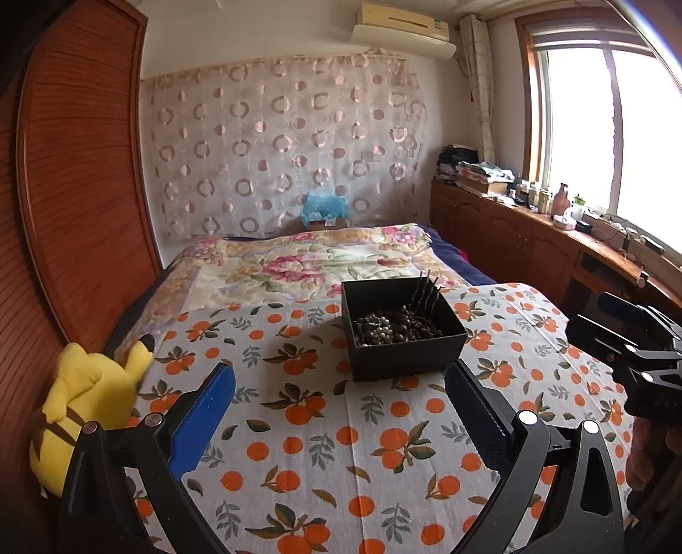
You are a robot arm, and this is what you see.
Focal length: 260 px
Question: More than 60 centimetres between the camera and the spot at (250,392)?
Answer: nope

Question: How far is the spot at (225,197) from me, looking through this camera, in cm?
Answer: ~187 centimetres

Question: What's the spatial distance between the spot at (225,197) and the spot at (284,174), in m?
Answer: ~0.51 metres

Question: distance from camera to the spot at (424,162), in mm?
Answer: ~2036 millimetres

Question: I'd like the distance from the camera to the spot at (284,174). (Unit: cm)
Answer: ~190 centimetres

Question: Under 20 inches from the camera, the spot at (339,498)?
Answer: yep

